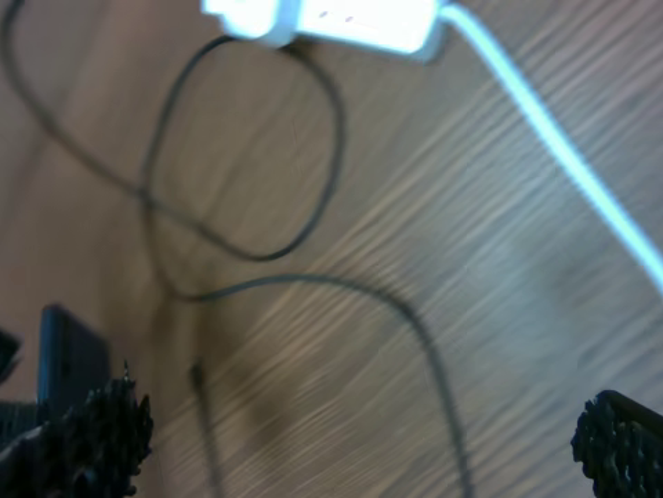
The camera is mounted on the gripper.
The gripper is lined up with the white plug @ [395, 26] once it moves 1.2 centimetres to the right and 8.1 centimetres up.
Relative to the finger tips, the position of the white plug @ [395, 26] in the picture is higher.
